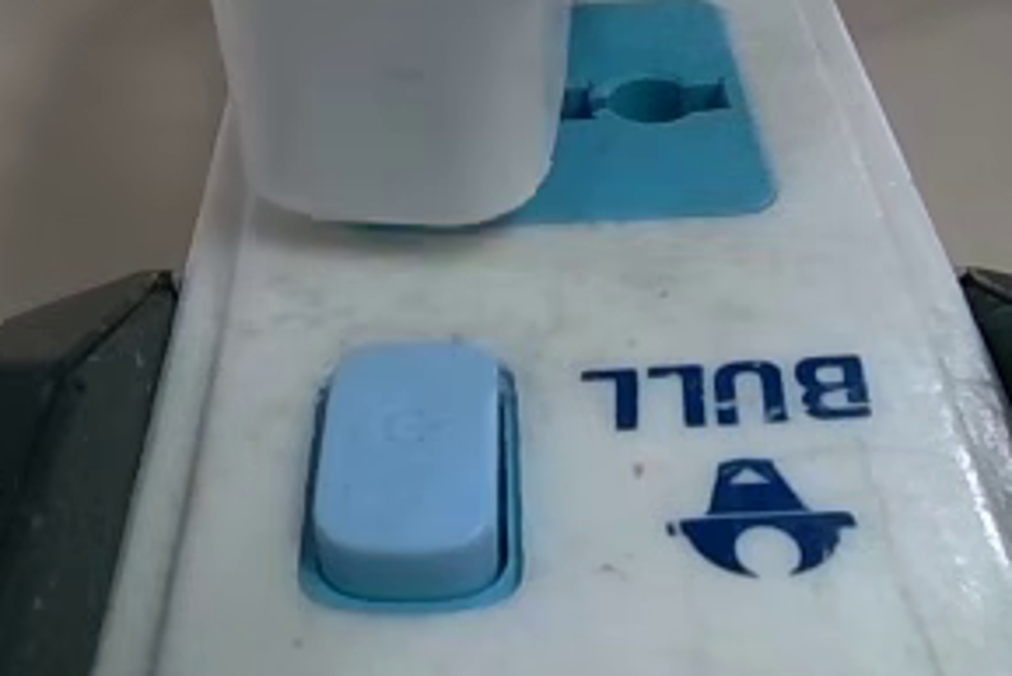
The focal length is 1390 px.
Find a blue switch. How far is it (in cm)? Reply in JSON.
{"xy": [411, 506], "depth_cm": 7.8}
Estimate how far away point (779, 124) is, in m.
0.12
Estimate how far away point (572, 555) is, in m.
0.08
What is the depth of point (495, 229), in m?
0.10
